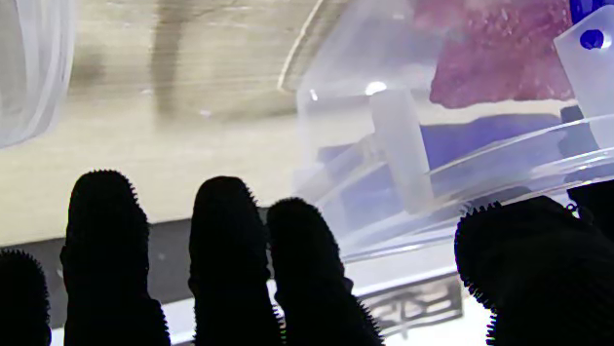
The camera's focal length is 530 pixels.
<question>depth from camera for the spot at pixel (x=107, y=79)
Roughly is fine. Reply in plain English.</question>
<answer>The camera sees the spot at pixel (x=107, y=79) at a depth of 0.17 metres.</answer>
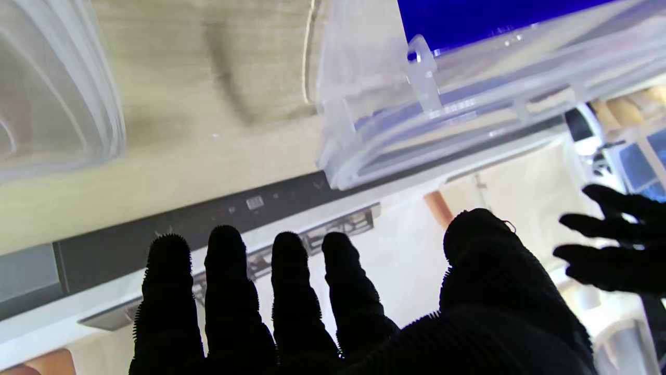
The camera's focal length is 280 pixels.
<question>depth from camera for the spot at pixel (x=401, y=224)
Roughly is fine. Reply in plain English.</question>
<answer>The camera sees the spot at pixel (x=401, y=224) at a depth of 0.58 metres.</answer>
